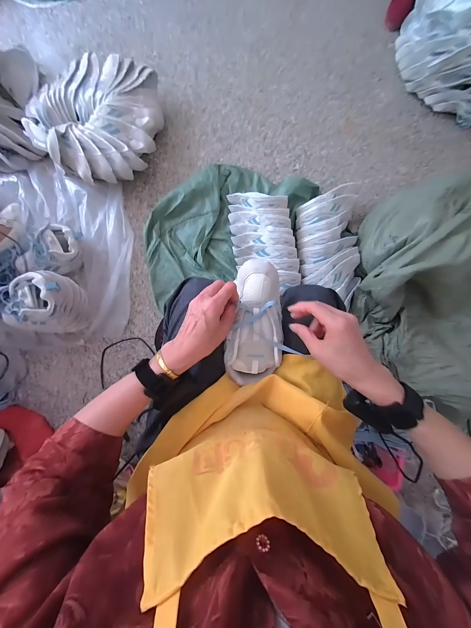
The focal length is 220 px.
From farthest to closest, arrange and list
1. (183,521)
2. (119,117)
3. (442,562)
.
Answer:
(119,117) → (442,562) → (183,521)

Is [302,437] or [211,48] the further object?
[211,48]

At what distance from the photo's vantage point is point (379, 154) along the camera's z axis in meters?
0.891

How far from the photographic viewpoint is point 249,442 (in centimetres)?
28.6

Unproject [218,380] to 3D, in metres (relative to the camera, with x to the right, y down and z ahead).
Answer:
(-0.031, 0.121, 0.402)

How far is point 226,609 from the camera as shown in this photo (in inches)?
5.76

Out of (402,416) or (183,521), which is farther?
(402,416)

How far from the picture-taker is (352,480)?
0.263 metres

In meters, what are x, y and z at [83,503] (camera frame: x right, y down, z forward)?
(-0.158, 0.198, 0.232)

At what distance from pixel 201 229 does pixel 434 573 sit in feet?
2.886

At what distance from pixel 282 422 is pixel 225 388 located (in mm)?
109

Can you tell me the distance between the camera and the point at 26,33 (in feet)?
2.991

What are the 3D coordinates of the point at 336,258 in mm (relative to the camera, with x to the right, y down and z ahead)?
(328, -181, 723)

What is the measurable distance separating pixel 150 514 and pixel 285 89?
1337 millimetres

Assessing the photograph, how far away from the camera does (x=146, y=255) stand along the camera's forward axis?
2.691ft

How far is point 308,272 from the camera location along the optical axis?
0.739 metres

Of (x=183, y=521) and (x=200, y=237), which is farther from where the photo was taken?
(x=200, y=237)

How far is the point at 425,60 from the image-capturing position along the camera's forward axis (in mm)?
799

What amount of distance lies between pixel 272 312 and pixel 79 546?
360mm

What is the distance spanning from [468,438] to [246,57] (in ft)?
4.577

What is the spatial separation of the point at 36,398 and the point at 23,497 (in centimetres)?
70.9

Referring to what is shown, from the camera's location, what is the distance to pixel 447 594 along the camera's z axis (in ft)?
0.620

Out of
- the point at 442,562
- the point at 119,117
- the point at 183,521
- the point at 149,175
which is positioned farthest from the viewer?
the point at 149,175
